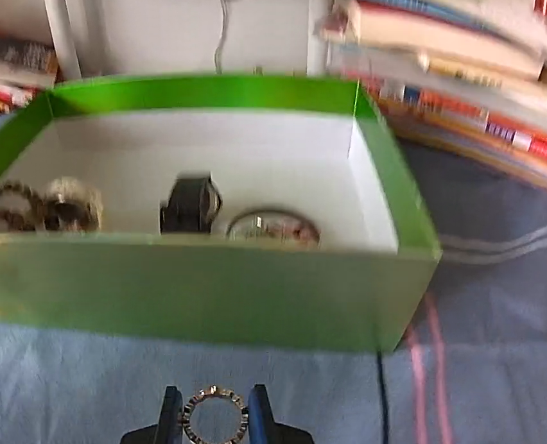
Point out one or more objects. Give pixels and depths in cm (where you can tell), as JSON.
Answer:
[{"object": "black watch", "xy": [189, 203], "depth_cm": 20.1}, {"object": "thin cord", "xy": [384, 426]}, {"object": "green box", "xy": [198, 299], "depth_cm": 17.1}, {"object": "white desk leg", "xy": [60, 10], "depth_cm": 42.9}, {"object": "beaded ring bracelet", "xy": [214, 419]}]

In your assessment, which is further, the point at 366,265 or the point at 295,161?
the point at 295,161

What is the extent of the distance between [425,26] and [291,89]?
12.3cm

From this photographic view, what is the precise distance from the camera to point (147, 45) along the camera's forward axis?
541 mm

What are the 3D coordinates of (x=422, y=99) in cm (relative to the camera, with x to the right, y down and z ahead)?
(12.7, -10.7, 30.8)

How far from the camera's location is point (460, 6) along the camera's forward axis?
8.92 inches

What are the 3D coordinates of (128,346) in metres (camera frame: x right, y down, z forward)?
(-0.076, 0.065, 0.192)

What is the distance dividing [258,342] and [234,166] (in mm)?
172

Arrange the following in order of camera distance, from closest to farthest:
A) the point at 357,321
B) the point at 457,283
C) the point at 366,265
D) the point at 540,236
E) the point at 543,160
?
the point at 366,265
the point at 357,321
the point at 457,283
the point at 540,236
the point at 543,160

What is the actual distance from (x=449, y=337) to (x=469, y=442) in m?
0.061

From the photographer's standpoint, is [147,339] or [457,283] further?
[457,283]

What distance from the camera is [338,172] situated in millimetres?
327

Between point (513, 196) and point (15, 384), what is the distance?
0.402 m

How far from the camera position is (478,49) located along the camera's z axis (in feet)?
0.893

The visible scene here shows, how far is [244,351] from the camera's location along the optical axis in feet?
0.637

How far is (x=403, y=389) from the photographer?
18.0cm

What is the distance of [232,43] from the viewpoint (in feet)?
1.774

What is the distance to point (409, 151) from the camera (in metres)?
0.345
